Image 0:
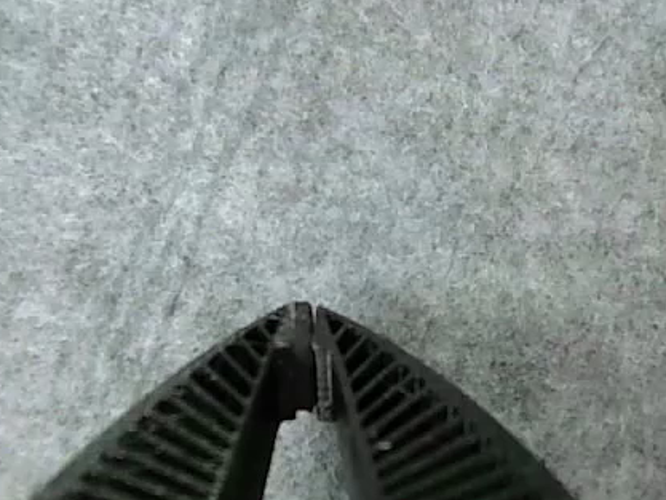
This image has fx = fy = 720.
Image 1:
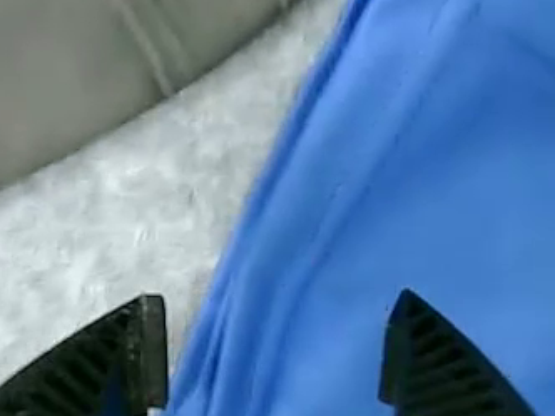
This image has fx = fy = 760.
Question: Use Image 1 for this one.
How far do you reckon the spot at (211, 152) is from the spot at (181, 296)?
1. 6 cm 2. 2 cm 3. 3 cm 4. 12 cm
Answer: 3

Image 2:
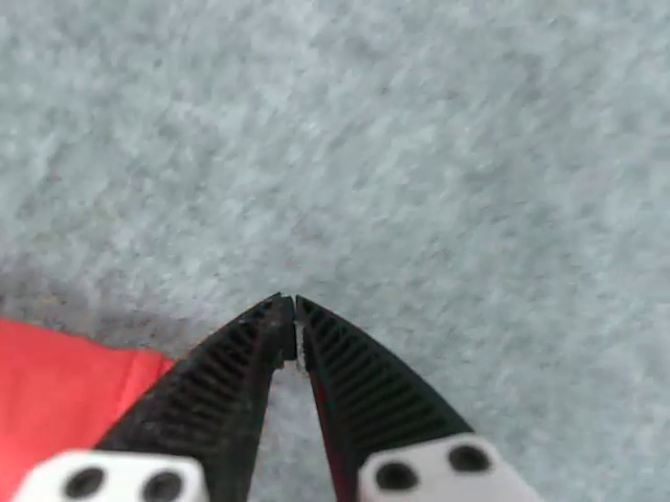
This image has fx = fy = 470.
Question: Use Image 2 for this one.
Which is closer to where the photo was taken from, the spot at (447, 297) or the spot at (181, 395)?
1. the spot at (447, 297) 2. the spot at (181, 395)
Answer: 2

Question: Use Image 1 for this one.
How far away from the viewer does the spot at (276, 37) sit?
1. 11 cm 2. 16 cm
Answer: 2

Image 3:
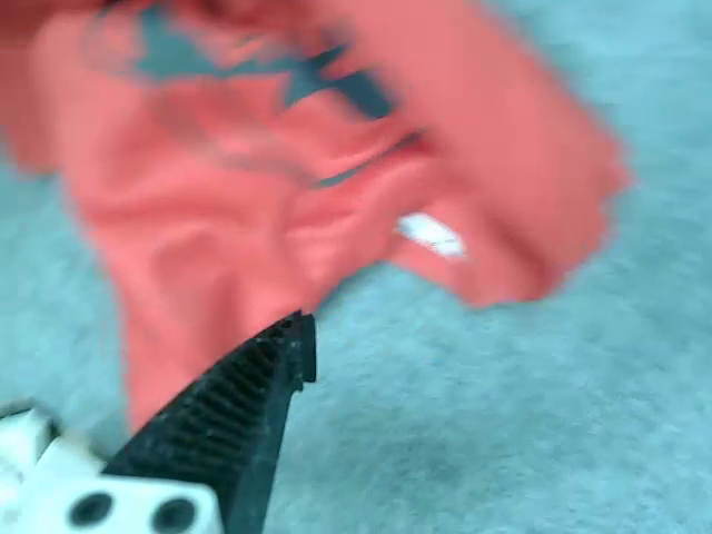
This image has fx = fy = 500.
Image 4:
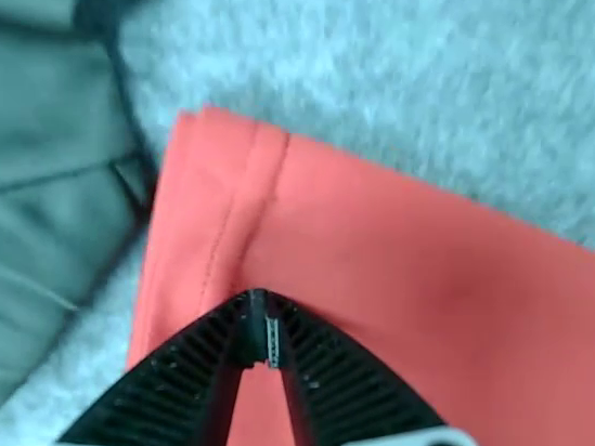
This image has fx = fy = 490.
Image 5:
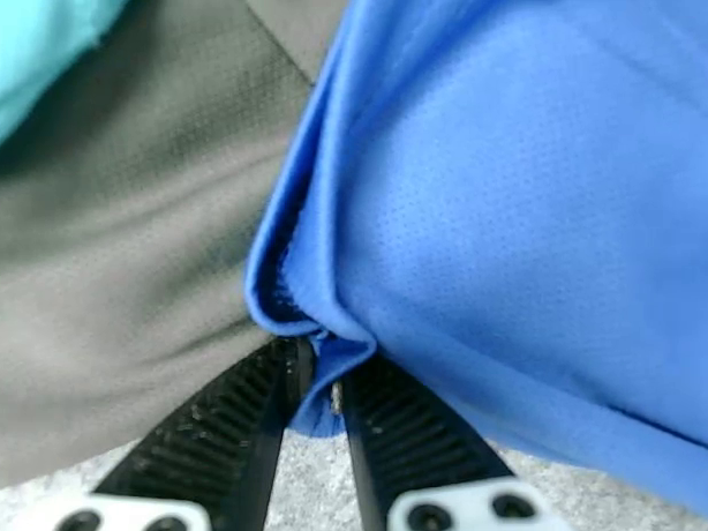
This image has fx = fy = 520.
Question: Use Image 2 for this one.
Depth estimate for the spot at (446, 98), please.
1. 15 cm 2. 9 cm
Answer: 1

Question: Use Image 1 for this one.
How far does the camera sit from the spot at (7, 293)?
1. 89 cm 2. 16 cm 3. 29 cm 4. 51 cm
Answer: 2

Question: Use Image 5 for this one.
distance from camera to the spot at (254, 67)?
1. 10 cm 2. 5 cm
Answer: 1

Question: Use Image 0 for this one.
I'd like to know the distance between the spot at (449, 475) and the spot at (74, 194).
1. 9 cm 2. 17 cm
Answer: 1

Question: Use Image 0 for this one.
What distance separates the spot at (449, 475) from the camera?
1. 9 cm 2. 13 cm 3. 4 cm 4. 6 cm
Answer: 1

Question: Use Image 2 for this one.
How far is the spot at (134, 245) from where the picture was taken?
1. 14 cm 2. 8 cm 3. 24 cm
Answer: 1

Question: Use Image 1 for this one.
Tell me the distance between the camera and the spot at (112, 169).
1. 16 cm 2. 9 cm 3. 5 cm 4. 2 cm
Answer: 1

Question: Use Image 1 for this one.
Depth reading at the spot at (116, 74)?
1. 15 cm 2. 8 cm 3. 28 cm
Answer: 1

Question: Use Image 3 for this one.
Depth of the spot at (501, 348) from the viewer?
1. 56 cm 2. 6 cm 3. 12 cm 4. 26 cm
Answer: 4

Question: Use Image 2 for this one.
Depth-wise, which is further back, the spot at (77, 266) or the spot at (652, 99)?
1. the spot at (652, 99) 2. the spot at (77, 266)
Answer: 1

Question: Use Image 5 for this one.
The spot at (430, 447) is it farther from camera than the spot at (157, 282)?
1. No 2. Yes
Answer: 1

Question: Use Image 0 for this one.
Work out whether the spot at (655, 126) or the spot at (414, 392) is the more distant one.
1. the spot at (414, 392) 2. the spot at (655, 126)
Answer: 2

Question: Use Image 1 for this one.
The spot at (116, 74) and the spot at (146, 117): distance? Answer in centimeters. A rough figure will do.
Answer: 1 cm

